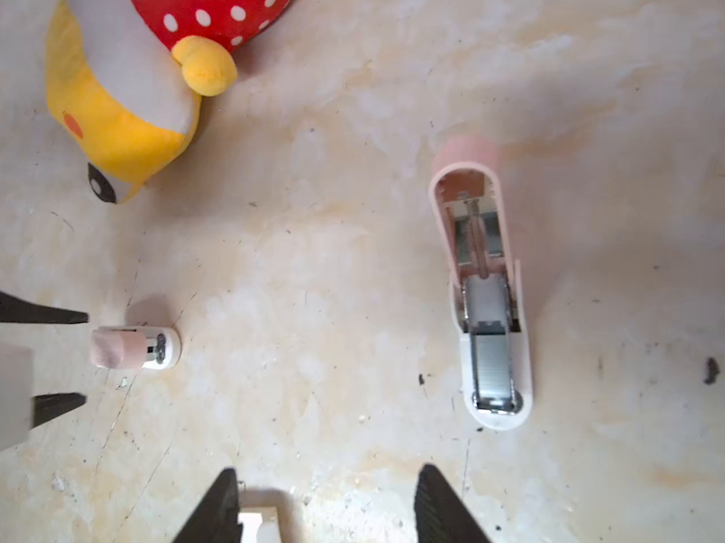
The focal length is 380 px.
(1) State the gripper-frame displacement from the fingertips to the open stapler near (488,296).
Options: 69 millimetres to the right, then 10 millimetres up, then 74 millimetres forward | 69 millimetres to the left, then 10 millimetres up, then 74 millimetres forward
Solution: 69 millimetres to the right, then 10 millimetres up, then 74 millimetres forward
(2) In which lateral direction, left or right, does the staples near (491,365) sit relative to the gripper?
Options: left | right
Solution: right
(3) The staples near (491,365): how far in front of the fingers, along the direction the hand points?
Options: 34 millimetres | 113 millimetres | 62 millimetres | 206 millimetres
Solution: 62 millimetres
